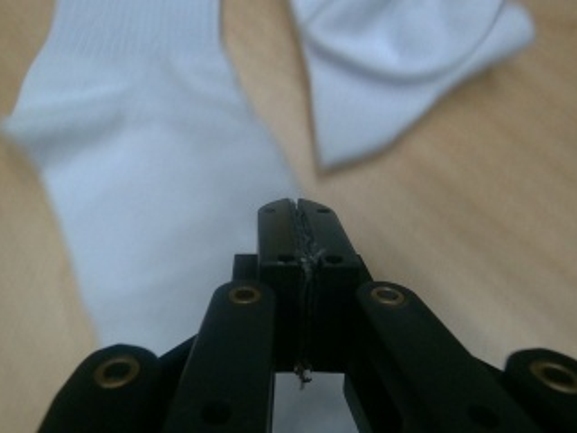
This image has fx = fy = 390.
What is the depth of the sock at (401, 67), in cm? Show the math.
Physical size ≈ 7.9 cm
Edge pixels: (311, 83), (524, 46)
Size in the image = sqrt((524 - 311)^2 + (83 - 46)^2) = 216 px
Depth = focal length * physical size / size in the image = 390 * 7.9 / 216 = 14.3 cm
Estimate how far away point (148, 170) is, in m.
0.142
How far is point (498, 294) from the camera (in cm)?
13.4
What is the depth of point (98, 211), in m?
0.139
